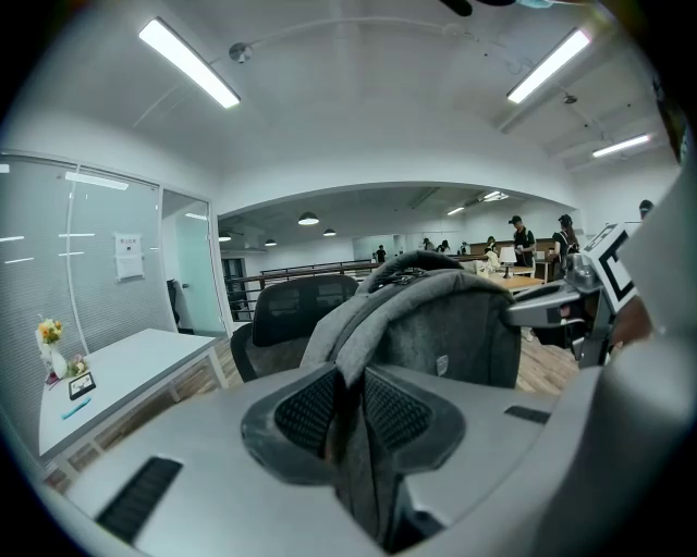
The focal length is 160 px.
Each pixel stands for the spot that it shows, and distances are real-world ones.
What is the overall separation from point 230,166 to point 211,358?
3389mm

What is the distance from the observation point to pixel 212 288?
2.401 metres

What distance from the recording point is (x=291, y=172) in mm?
2344

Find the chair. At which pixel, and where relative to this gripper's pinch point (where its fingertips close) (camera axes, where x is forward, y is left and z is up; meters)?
(295,310), offset (0.369, 0.164, -0.039)

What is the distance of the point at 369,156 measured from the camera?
7.249ft

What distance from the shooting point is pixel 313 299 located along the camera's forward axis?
19.52 inches

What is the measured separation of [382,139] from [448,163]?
1.146m

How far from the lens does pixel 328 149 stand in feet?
7.326

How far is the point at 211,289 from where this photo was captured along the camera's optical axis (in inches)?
94.22

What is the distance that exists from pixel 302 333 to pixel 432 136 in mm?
3408

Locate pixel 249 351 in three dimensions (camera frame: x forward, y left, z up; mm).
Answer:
(412, 281, -209)

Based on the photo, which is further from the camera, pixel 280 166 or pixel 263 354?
pixel 280 166

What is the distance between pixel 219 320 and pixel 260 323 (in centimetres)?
296.8

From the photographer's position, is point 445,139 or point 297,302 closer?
point 297,302

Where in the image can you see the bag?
[436, 327]

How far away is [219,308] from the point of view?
8.075ft

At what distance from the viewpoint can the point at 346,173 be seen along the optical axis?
7.510ft

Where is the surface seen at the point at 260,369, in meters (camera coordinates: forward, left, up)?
(0.399, 0.244, -0.253)
